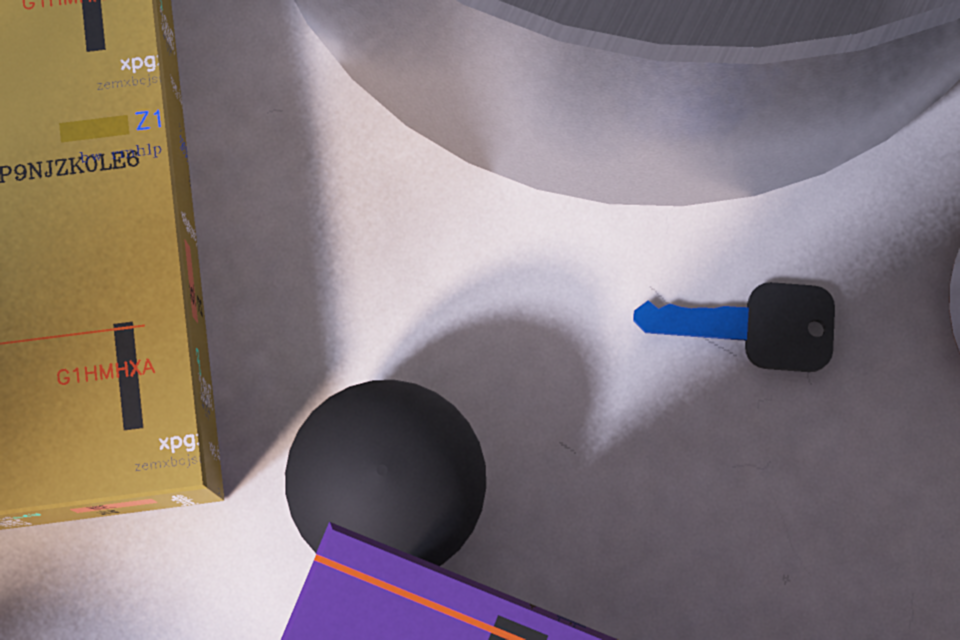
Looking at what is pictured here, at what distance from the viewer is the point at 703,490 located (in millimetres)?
433

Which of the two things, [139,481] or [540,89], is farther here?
[139,481]

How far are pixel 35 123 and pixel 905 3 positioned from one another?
199 mm

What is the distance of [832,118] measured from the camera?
0.383 metres

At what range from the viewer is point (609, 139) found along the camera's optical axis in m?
0.388

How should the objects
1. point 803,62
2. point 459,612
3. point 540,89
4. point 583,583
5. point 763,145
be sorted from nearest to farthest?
point 459,612 < point 803,62 < point 540,89 < point 763,145 < point 583,583

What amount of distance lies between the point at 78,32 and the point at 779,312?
0.547 ft

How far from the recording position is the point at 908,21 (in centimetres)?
33.2

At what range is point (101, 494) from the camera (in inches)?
15.73

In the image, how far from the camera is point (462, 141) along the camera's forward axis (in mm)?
429

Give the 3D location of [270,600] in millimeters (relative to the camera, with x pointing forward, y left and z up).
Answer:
(427, 46, -62)

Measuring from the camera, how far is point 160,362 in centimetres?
40.5

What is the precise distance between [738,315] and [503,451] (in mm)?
61

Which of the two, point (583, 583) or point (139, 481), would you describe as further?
point (583, 583)

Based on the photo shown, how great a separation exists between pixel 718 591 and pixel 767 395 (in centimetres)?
4.5

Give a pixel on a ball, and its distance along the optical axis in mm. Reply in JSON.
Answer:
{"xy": [388, 470], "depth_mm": 390}

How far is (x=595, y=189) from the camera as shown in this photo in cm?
43.3

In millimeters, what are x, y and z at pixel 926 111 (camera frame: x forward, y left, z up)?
(449, -104, 48)
